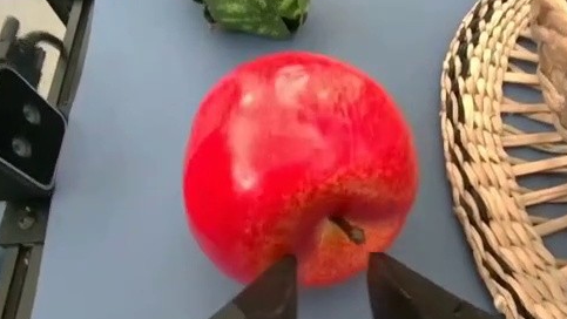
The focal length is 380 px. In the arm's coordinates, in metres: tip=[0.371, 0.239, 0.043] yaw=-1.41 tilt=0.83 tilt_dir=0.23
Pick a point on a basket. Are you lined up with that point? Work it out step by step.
Basket: at (555, 70)
Spot straight below the gripper: (331, 279)
Gap right in the picture ≈ 0.079 m
Gap up in the picture ≈ 0.066 m
Picture right, in the arm's axes = (cos(yaw), sin(yaw)) = (cos(-1.41), sin(-1.41)) = (0.160, -0.987)
Picture up, in the arm's axes = (-sin(yaw), cos(yaw)) = (0.987, 0.160)
Move = gap right × picture right + gap up × picture up = 0.079 × (0.160, -0.987) + 0.066 × (0.987, 0.160) = (0.078, -0.067) m
Goal = tip + move = (0.371, 0.239) + (0.078, -0.067) = (0.449, 0.172) m
Length of the move = √(0.078² + (-0.067)²) = 0.103 m
Lined up (within 0.02 m)? 0.103 ≥ 0.02, so no
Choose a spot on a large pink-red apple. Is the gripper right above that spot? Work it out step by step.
Large pink-red apple: at (302, 161)
Spot straight below the gripper: (331, 279)
Gap right in the picture ≈ -0.007 m
Gap up in the picture ≈ 0.022 m
Picture right, in the arm's axes = (cos(yaw), sin(yaw)) = (cos(-1.41), sin(-1.41)) = (0.160, -0.987)
Picture up, in the arm's axes = (-sin(yaw), cos(yaw)) = (0.987, 0.160)
Move = gap right × picture right + gap up × picture up = -0.007 × (0.160, -0.987) + 0.022 × (0.987, 0.160) = (0.021, 0.010) m
Goal = tip + move = (0.371, 0.239) + (0.021, 0.010) = (0.392, 0.249) m
Length of the move = √(0.021² + 0.010²) = 0.023 m
Lined up (within 0.02 m)? 0.023 ≥ 0.02, so no
